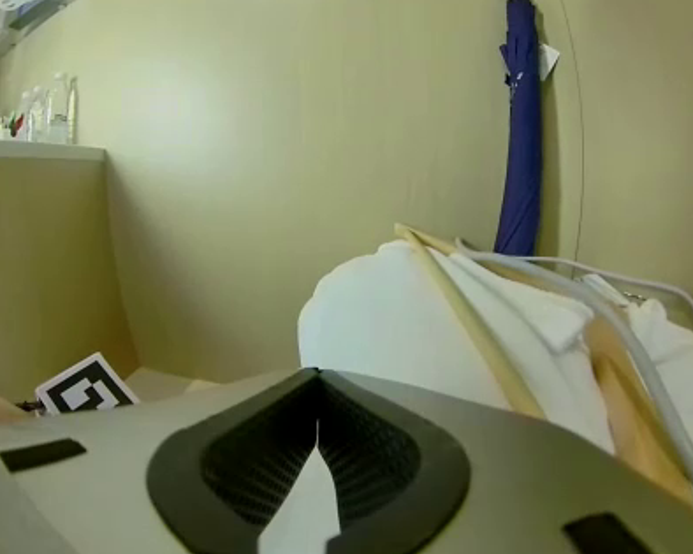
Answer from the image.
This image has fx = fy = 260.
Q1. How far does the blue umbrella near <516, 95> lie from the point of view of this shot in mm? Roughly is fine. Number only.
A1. 321

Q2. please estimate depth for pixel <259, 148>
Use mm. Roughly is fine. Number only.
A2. 408

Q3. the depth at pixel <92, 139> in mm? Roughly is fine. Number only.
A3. 399

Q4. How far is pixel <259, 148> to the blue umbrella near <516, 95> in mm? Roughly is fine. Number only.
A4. 434

